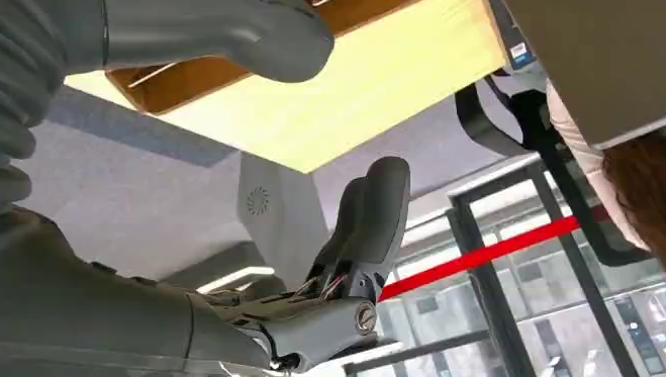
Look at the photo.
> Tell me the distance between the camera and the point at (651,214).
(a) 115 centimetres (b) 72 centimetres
(b)
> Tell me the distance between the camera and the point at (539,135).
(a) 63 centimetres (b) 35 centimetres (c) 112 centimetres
(c)
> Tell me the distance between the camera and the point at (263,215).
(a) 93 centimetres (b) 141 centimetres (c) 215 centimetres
(b)
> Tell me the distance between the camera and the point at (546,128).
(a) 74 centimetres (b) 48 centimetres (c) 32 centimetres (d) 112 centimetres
(d)
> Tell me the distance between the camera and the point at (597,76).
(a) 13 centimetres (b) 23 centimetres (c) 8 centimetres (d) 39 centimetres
(b)
